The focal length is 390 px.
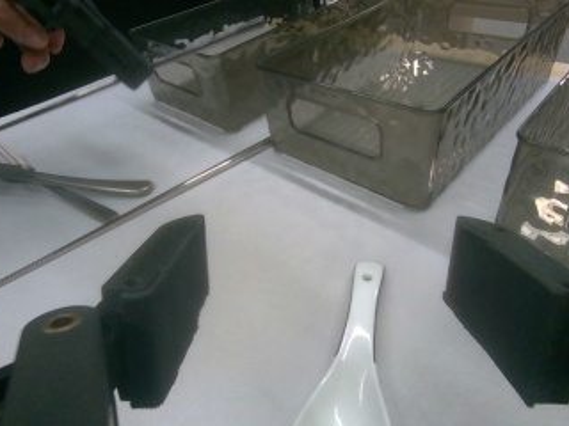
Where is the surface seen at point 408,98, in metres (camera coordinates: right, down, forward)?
(0.123, -0.114, 0.382)

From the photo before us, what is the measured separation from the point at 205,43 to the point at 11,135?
0.24 meters

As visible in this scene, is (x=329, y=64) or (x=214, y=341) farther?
(x=329, y=64)

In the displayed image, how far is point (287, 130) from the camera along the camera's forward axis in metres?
0.32

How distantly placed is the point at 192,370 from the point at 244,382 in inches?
1.14

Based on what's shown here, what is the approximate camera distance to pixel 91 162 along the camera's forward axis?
0.37m

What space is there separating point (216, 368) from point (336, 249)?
0.10 m

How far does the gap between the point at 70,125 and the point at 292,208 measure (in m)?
0.30

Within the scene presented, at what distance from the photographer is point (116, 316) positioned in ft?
0.22

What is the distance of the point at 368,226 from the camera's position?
26.3 centimetres

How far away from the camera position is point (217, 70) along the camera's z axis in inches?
13.23

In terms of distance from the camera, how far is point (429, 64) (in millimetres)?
437

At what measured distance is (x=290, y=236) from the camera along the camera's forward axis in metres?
0.26

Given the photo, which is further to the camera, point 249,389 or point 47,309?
point 47,309

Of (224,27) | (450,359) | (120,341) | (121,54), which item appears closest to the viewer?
(120,341)

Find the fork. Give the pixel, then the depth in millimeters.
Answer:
(0, 158), 391 millimeters

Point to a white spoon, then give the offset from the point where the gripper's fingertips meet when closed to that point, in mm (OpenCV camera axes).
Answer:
(352, 355), offset (22, 63, 75)

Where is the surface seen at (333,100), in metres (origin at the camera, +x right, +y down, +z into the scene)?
(0.033, -0.076, 0.261)

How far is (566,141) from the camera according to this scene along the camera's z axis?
0.978 feet
